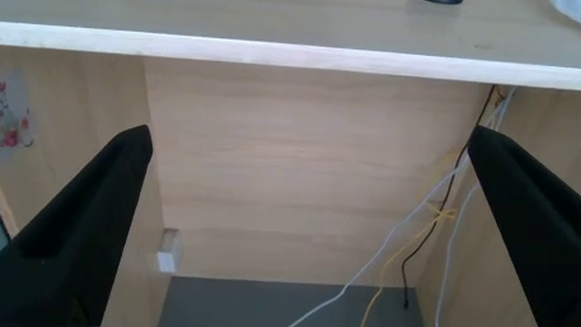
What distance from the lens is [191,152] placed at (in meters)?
0.957

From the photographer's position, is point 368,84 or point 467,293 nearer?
point 368,84

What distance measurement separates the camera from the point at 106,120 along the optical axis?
0.656 meters

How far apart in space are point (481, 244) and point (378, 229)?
0.279 metres

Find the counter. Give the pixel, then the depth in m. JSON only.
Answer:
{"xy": [258, 40], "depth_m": 0.309}

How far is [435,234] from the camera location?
1108 millimetres

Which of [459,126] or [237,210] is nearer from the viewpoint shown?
[459,126]

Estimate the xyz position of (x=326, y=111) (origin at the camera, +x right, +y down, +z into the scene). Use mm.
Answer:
(77, -110, 893)

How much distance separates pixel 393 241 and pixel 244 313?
0.460 m

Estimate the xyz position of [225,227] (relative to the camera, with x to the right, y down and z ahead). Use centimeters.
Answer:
(-17.5, 17.3, 112.8)

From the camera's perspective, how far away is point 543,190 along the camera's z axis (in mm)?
107

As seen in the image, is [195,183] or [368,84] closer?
[368,84]

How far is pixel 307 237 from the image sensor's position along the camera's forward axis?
3.786 feet

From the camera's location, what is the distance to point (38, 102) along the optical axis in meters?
0.489

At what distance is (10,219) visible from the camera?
497 mm

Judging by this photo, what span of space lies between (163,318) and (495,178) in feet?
3.893

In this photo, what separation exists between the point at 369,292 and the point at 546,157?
665 mm

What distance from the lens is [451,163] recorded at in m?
0.987
